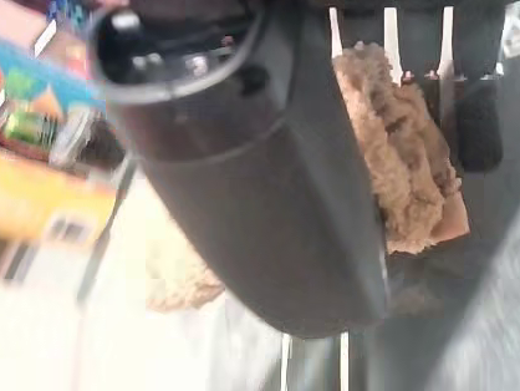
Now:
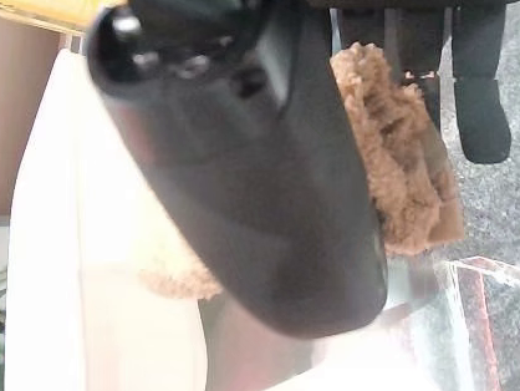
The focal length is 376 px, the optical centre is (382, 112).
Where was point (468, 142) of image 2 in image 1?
on the gripper
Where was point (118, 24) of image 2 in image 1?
on the gripper
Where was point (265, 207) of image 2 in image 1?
on the gripper
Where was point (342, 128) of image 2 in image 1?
on the gripper
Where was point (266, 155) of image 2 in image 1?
on the gripper
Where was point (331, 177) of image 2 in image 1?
on the gripper
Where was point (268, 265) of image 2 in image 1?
on the gripper
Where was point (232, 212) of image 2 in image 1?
on the gripper
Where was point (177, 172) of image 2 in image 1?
on the gripper
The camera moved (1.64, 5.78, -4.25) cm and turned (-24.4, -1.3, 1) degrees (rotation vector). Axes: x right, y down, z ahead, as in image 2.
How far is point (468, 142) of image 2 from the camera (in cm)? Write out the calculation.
Match in image 1: it moves with the camera, so can't triangulate
Depth by eye ≈ 12.1 cm
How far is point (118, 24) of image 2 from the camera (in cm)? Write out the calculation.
Match in image 1: it moves with the camera, so can't triangulate
Depth by eye ≈ 6.0 cm
